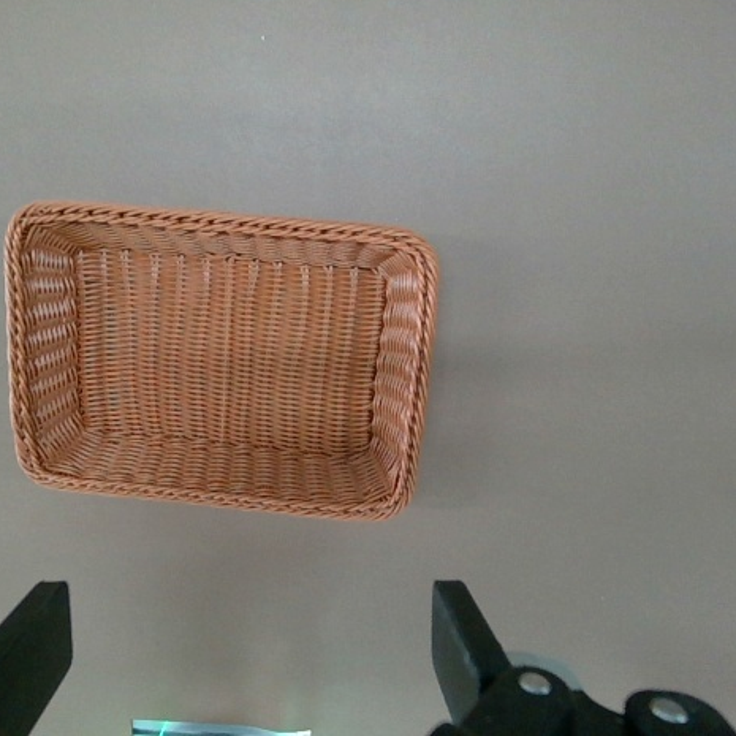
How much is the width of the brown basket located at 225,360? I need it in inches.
I'd put it at 13.0in.
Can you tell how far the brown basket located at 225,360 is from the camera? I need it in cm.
Looks like 55.5cm.
